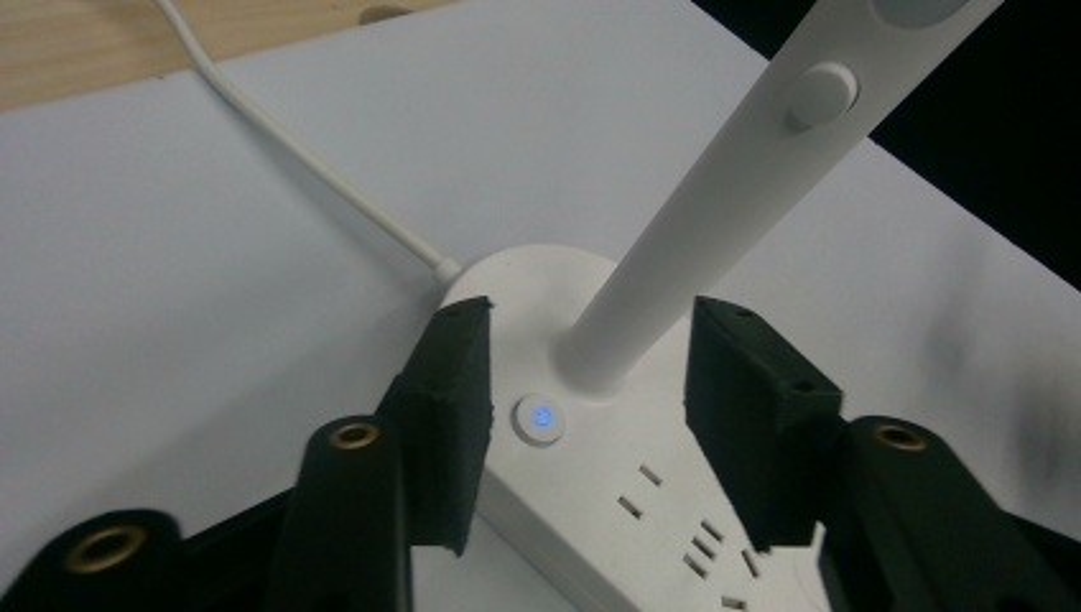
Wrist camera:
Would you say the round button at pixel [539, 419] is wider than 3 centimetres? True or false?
false

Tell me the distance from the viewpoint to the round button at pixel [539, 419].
16 centimetres

